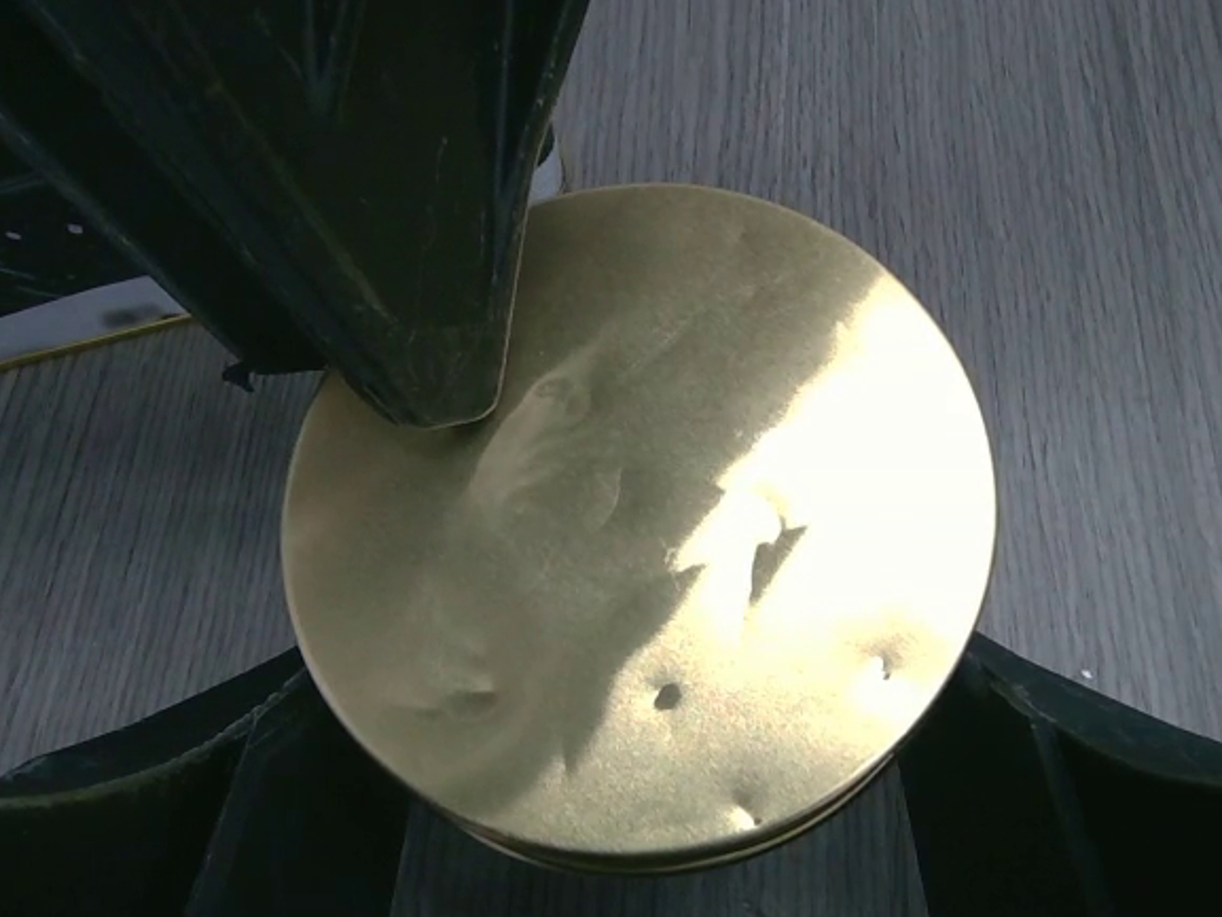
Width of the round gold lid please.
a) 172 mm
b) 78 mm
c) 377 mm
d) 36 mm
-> b
